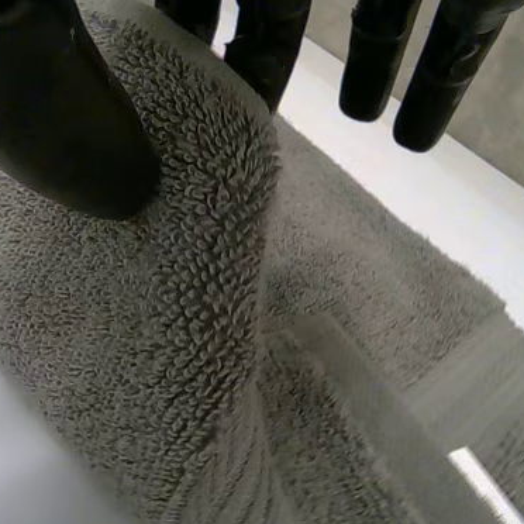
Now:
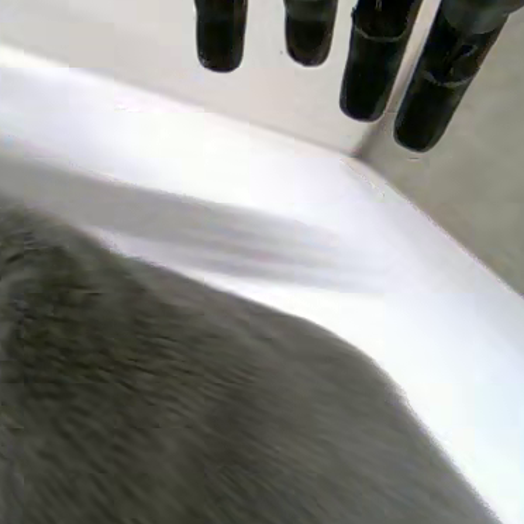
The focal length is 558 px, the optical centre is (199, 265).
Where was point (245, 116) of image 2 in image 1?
out of view
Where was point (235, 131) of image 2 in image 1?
out of view
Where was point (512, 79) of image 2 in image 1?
out of view
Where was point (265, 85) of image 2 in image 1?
out of view
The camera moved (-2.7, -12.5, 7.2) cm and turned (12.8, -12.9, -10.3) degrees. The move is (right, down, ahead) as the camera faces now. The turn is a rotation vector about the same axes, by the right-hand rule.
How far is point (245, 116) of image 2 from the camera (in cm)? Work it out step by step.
Same point in image 1: out of view, so can't triangulate
Estimated depth ≈ 79.6 cm
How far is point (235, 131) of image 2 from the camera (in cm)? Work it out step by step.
Same point in image 1: out of view, so can't triangulate
Estimated depth ≈ 75.2 cm
